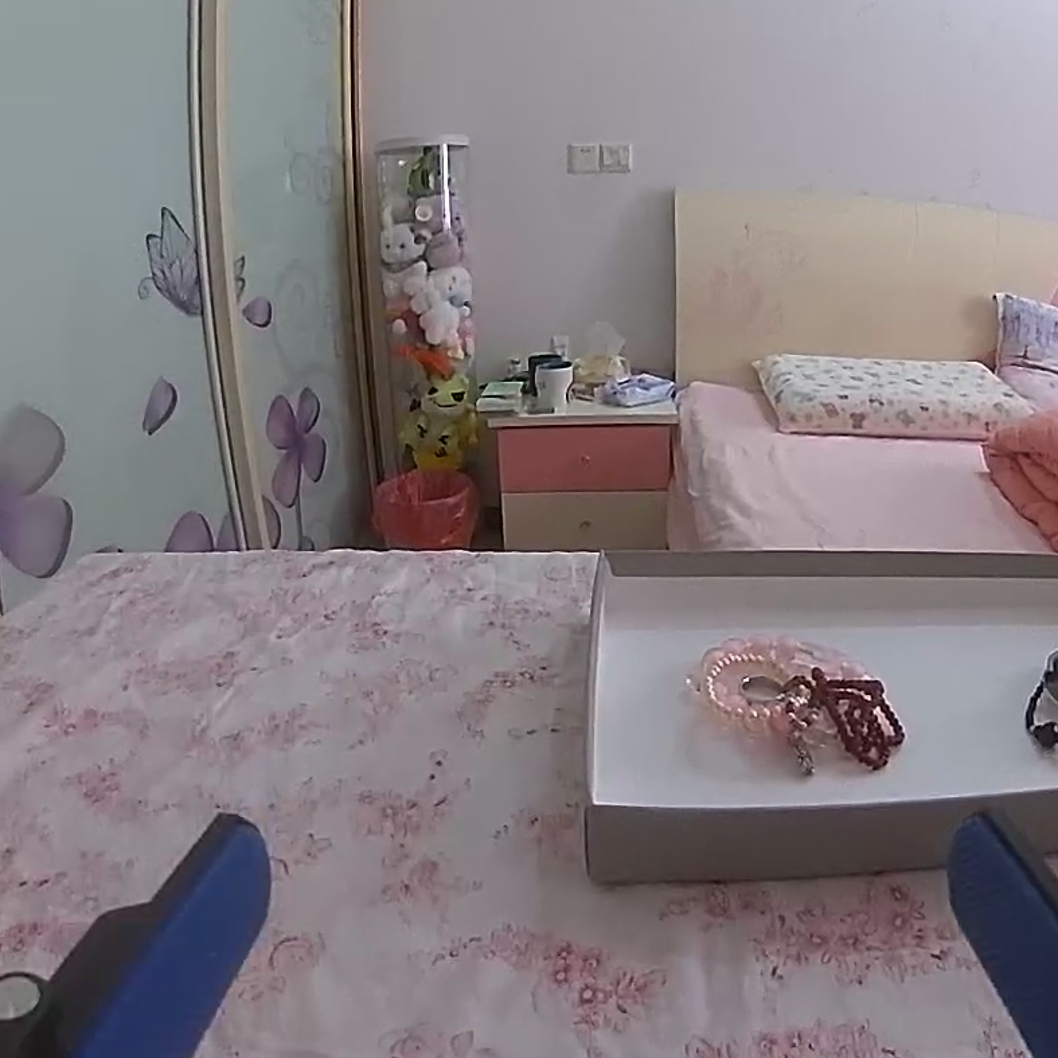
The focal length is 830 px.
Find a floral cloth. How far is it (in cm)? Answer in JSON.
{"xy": [213, 740], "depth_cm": 33.9}
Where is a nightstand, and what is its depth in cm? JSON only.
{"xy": [582, 471], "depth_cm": 206.1}
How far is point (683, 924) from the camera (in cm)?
25.2
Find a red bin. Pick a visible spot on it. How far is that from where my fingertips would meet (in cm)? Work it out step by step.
Where the fingertips would meet: at (610, 809), depth ≈ 13.1 cm
Red bin: at (421, 511), depth ≈ 196.8 cm
Ahead = object depth - fingertip depth = 196.8 - 13.1 = 183.7 cm
Right of the fingertips ≈ -46.2 cm
Down from the fingertips ≈ -23.5 cm
Total distance = √(ahead² + right² + down²) = √(183.7² + (-46.2)² + (-23.5)²) = 190.9 cm
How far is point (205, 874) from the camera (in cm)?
8.8
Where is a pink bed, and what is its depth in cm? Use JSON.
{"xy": [885, 484], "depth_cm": 155.2}
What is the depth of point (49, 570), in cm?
94.5
